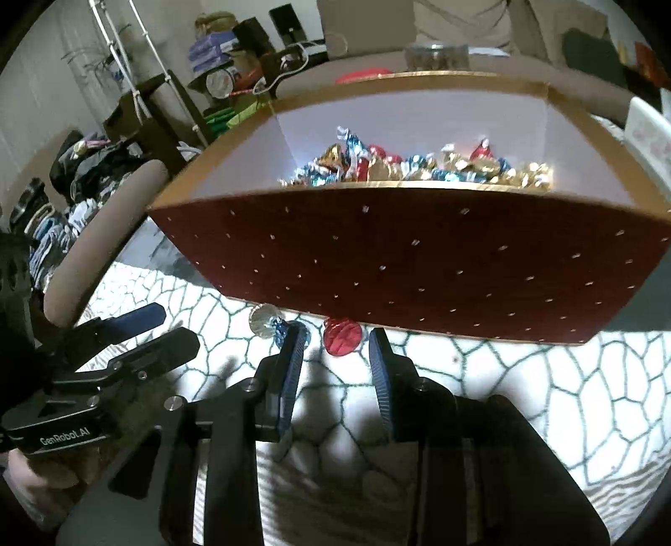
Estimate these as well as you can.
Operator: How far is it from the red candy at pixel column 342, row 336 over to the point at column 358, row 316 (cm)?
Robot: 1.4 cm
Operator: How far is it from the point at column 409, row 449 over to the point at column 481, row 96 (cm)?
Robot: 23.5 cm
Operator: How far is it from the point at column 379, row 120 over to the point at column 305, row 365 (cm)?
Robot: 19.6 cm
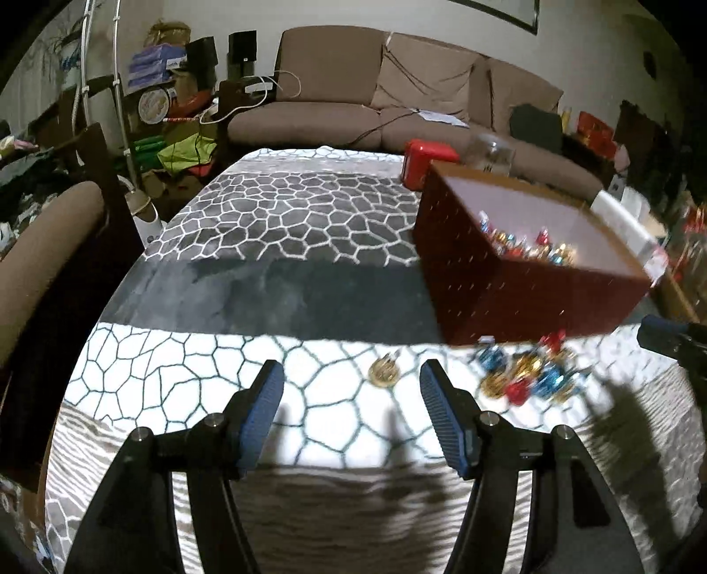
Operator: How far is it from the single gold candy at pixel column 384, row 371 over to the patterned cloth at pixel column 283, row 220 (cm)?
Robot: 20.8 cm
Operator: How far is it from the point at column 412, row 298 over to the point at column 124, row 210 (cm)?
Robot: 83.4 cm
Operator: How far is it from the point at column 397, row 105 over to the point at column 321, row 528 (cm)?
Robot: 143.5 cm
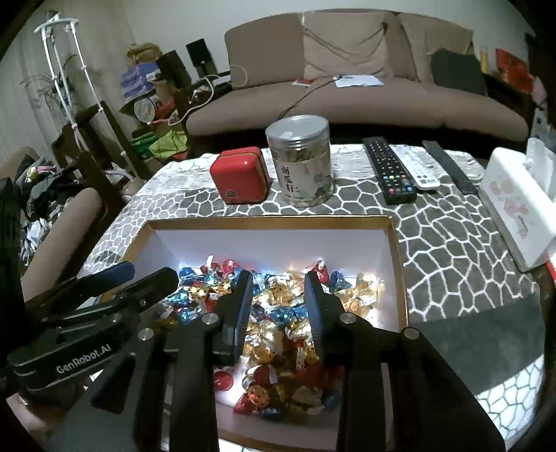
Operator: How far is it from the big box at pixel column 271, row 219 over to the point at column 374, row 263 (cm)?
Robot: 10.6 cm
Operator: How far is it from the point at column 112, row 142 over to the point at column 360, row 256 (cm)?
Robot: 168.3 cm
Operator: How far is it from the point at column 257, row 109 over to the point at column 383, row 281 (cm)?
Robot: 87.9 cm
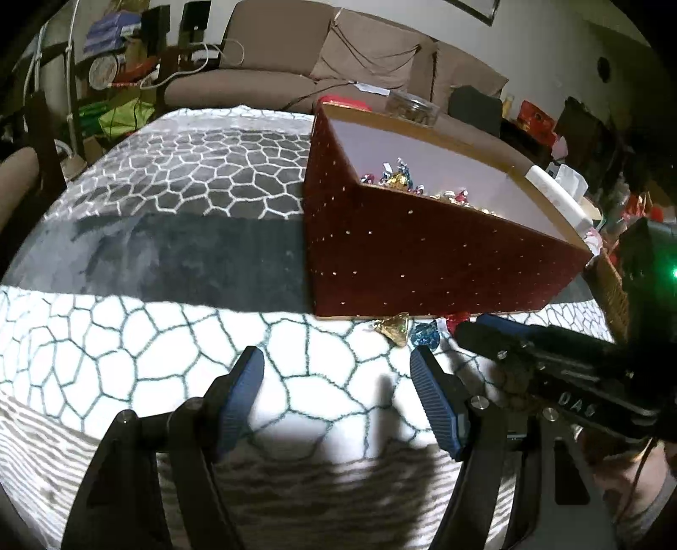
Operator: How far is it from the dark red box at pixel column 423, row 254 over to the blanket at pixel column 169, row 339 (cm)?
Robot: 14.1 cm
Operator: How far is it from the point at column 529, row 202 over to the point at column 319, row 254 (cm)?
Robot: 25.0 cm
Operator: How far is it from the point at column 470, row 362 over to the point at column 287, row 207 (cm)?
Robot: 19.0 cm
